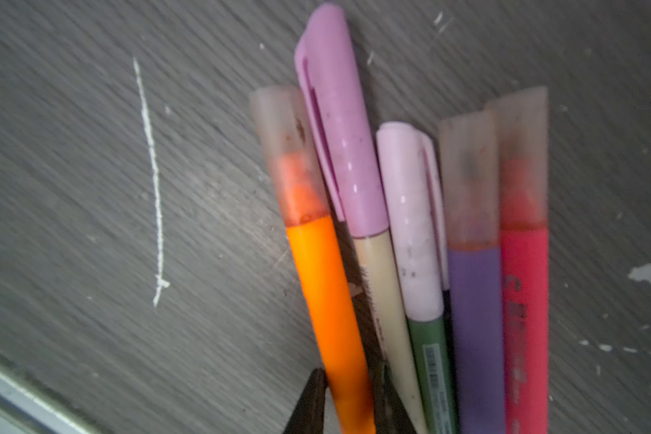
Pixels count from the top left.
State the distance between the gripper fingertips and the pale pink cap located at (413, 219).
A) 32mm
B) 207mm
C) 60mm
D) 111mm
C
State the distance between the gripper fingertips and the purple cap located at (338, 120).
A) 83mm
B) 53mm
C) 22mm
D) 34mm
A
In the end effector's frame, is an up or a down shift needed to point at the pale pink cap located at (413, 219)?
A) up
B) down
A
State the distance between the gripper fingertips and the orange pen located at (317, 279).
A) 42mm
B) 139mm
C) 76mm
A
